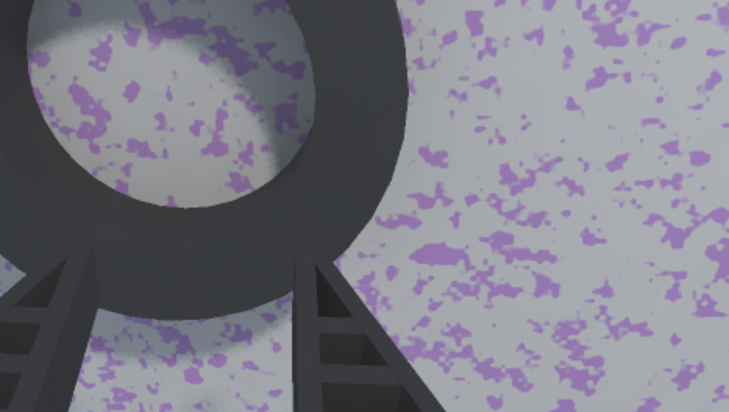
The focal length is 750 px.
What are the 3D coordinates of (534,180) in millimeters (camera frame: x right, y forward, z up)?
(42, 191, 7)

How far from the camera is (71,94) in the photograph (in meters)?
0.184

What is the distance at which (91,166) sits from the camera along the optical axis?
192mm

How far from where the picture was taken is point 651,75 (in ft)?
0.591

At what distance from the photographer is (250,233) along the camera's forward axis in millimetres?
172

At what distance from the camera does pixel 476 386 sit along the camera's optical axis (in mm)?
217

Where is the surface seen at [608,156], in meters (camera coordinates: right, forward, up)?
(0.058, 0.188, 0.012)

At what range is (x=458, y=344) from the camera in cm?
21.2

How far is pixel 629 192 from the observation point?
192mm

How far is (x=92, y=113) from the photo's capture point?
0.186 meters

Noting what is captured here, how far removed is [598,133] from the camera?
186mm

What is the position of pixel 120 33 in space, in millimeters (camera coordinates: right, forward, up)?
(-60, 177, 43)
